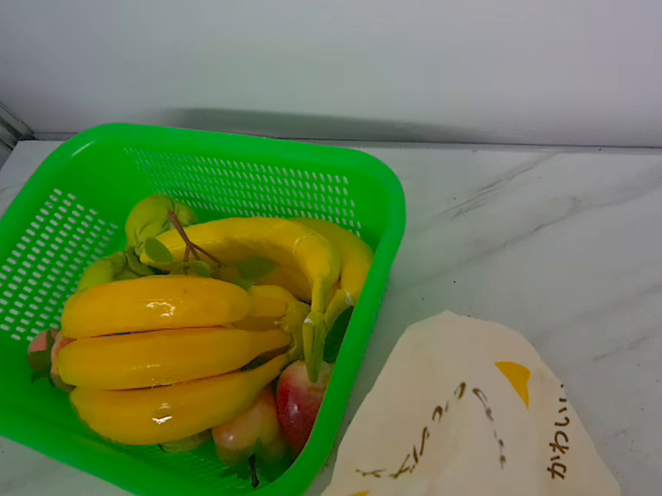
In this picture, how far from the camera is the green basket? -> Roughly 0.473 m from the viewpoint.
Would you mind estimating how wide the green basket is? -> Around 0.263 m across.
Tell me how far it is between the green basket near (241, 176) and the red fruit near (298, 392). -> approx 0.204 m
